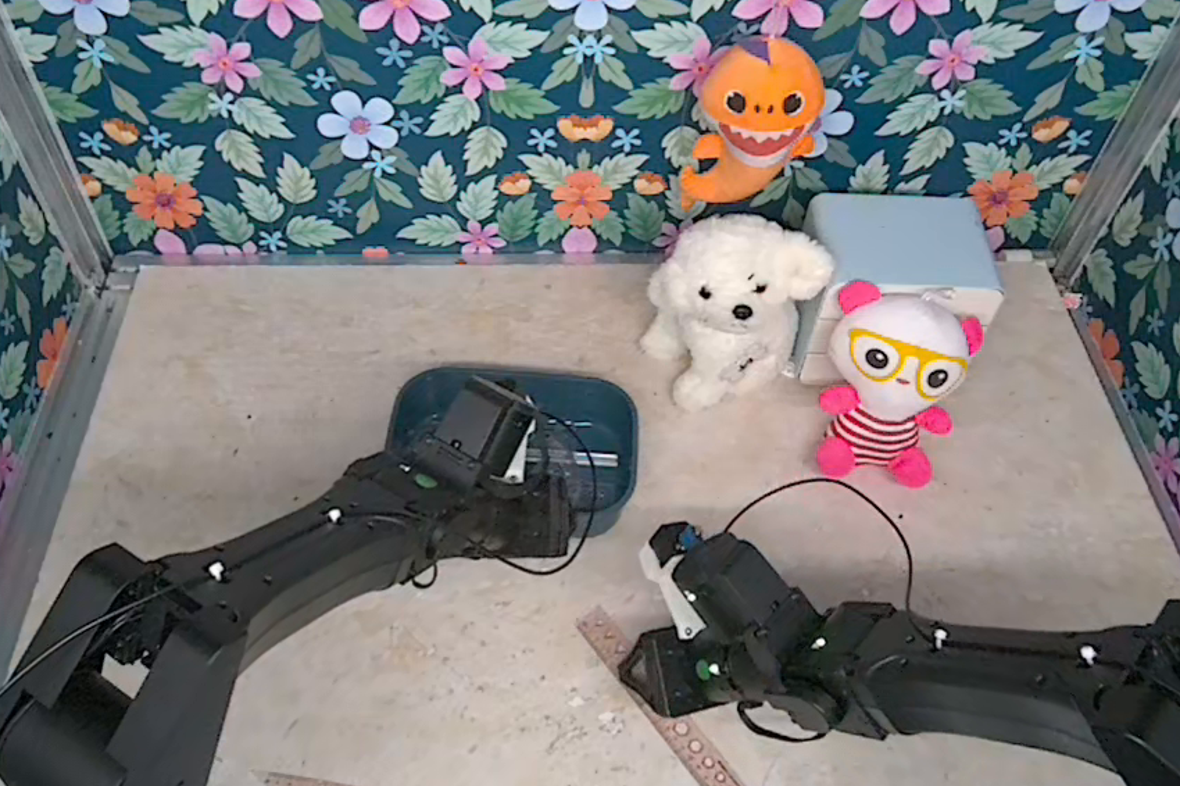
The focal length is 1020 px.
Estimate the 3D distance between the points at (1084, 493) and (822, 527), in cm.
27.7
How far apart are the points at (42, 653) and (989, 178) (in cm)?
109.1
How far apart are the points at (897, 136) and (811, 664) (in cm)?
68.7
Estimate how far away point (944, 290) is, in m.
0.982
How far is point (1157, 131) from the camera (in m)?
1.092
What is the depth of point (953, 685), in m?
0.572
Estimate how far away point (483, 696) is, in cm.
89.8
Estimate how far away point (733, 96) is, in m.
0.992
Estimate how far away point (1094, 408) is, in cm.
111.2
